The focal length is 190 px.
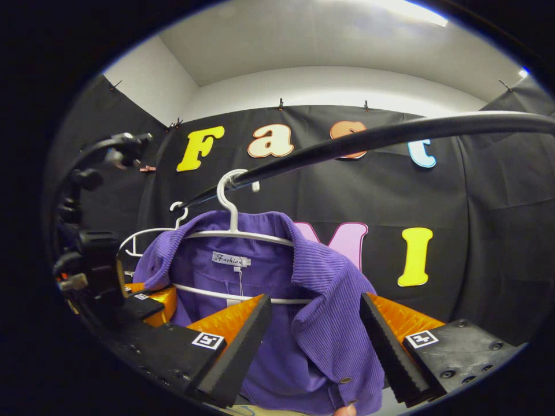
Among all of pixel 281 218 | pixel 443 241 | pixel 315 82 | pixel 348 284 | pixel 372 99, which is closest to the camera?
pixel 348 284

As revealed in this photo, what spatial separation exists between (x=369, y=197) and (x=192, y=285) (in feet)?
2.293

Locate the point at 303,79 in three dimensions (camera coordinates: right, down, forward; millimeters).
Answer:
(164, -1384, 1344)

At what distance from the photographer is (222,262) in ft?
0.733

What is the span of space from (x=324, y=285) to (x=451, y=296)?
33.94 inches

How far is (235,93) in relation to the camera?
1.430m

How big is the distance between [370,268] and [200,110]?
1932 millimetres

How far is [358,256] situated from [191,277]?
580 millimetres

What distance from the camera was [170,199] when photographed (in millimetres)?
895

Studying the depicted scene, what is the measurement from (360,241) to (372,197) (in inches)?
8.36

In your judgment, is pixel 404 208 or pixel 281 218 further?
pixel 404 208

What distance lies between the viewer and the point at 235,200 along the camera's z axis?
2.626ft

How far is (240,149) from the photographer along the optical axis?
2.932 ft

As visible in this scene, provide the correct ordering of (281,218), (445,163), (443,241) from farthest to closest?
(445,163)
(443,241)
(281,218)

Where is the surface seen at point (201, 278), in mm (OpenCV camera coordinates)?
(-110, 106, 225)

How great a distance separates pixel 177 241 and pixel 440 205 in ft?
3.088

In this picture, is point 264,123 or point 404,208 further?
point 264,123

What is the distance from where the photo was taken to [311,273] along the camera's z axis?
0.169 m

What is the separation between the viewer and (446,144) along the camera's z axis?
0.676 m

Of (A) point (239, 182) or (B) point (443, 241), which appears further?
(B) point (443, 241)

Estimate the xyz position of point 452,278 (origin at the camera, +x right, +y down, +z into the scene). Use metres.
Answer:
(0.757, 0.367, 0.486)

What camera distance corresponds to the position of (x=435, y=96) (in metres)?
1.077

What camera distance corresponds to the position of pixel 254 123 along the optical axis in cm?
93.9
